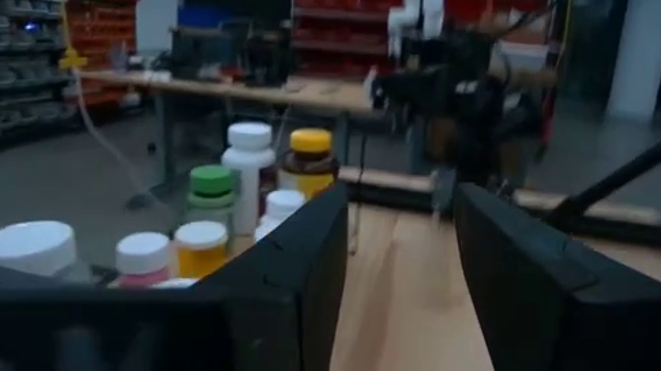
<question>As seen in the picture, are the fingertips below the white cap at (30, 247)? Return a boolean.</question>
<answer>false</answer>
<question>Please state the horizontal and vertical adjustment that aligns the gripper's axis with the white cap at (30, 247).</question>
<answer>left 21.8 centimetres, down 10.4 centimetres</answer>
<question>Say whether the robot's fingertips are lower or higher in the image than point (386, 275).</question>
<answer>higher</answer>
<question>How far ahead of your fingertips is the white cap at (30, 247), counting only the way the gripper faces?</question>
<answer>approximately 13.0 centimetres</answer>
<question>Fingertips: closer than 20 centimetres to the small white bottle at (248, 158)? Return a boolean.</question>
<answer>false</answer>
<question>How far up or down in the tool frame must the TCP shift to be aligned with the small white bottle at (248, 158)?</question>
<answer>down 15.7 centimetres</answer>
